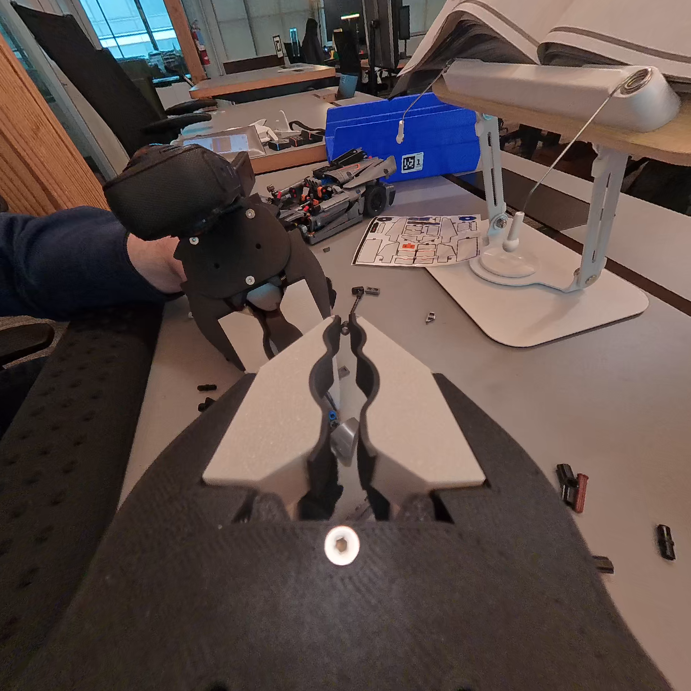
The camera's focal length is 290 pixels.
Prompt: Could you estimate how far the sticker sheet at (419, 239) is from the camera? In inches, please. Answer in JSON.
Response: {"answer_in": 16.0}

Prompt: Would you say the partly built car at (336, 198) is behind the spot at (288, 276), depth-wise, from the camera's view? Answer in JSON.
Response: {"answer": true}

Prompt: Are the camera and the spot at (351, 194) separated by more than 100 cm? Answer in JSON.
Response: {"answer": false}

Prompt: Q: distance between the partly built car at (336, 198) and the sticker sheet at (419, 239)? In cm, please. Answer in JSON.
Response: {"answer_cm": 13.5}

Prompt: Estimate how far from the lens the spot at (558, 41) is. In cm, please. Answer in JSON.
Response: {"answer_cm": 17.1}

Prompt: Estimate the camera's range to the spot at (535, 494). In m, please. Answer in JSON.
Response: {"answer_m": 0.061}

